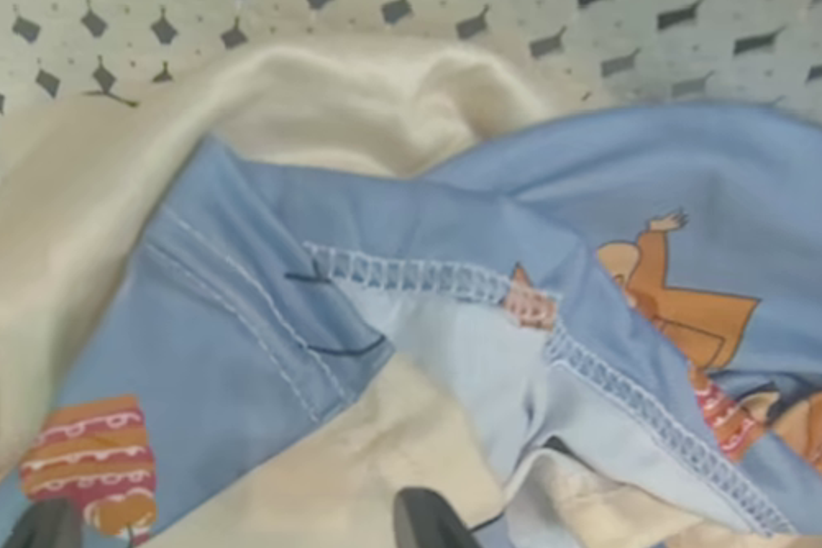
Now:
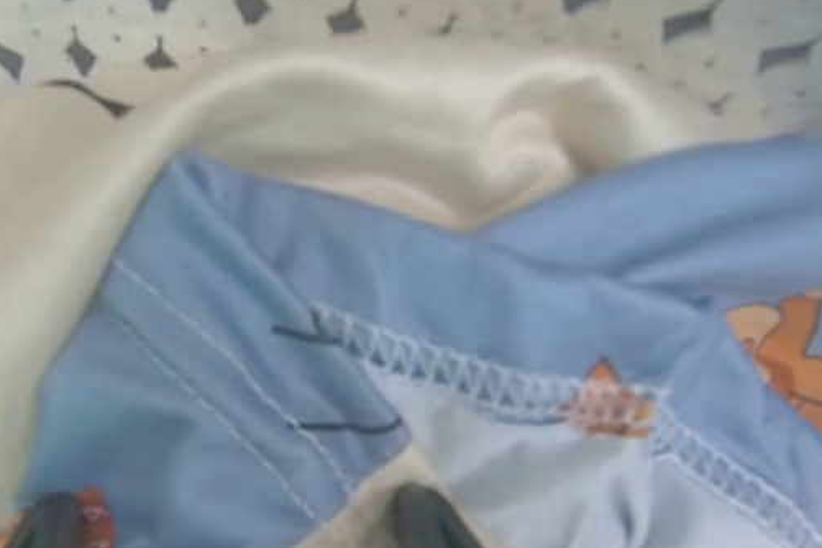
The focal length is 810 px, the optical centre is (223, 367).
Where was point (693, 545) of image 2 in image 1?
[576, 424]
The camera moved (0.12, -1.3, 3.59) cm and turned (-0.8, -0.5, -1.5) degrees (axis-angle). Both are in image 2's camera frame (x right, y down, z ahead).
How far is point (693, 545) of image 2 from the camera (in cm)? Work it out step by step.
Same point in image 1: (576, 424)
Lens distortion: small
Without the rotation = (576, 424) rotated by (0.8, 0.5, 1.5) degrees = (583, 422)
Parallax in y = 422 - 545 = -123 px
Pixels from centre = 422 - 367 = 55 px
Depth = (focal length * move down - pixels from centre * move ahead) / parallax = (810 * (-1.3) - 55 * 3.59) / (-123) = (-1053 - 197.45) / (-123) = -1250.45 / (-123) = 10.2 cm
